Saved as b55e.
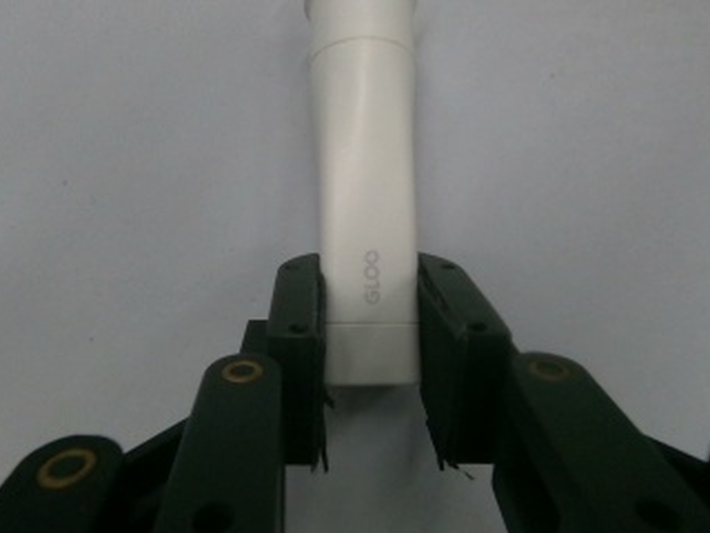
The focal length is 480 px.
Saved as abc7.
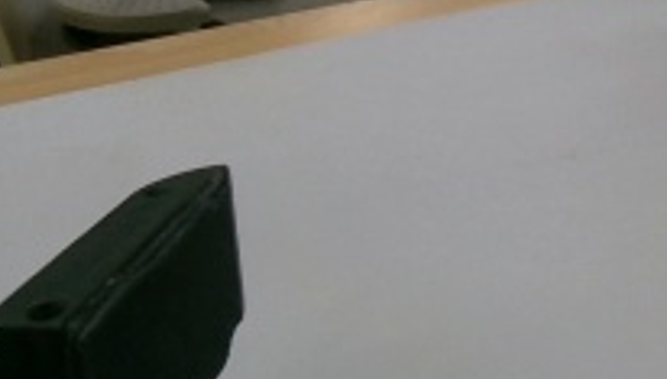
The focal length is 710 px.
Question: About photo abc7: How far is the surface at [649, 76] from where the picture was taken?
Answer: Roughly 37.9 centimetres.

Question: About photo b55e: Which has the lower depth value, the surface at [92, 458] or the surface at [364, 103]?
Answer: The surface at [92, 458] is the nearer one.

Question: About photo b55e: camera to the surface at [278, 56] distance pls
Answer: It's 12.6 centimetres away.

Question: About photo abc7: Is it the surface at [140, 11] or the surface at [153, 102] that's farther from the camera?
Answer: That would be the surface at [140, 11].

